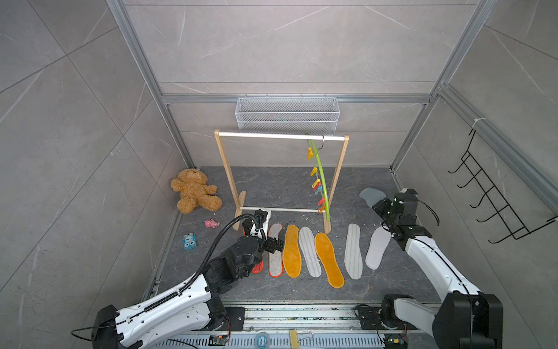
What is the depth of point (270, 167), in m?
1.235
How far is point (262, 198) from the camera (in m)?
1.096
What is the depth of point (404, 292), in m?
0.810
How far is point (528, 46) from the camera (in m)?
0.593
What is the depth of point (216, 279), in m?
0.520
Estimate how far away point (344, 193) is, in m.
1.118
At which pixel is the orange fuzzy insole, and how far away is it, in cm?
(325, 249), 91.4 cm
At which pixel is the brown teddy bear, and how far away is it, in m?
(192, 186), 1.041 m
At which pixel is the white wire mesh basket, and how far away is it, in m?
(325, 111), 0.939 m
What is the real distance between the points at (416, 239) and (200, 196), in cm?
88.0
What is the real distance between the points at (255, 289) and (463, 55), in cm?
118.9
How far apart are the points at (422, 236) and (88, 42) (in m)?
1.088
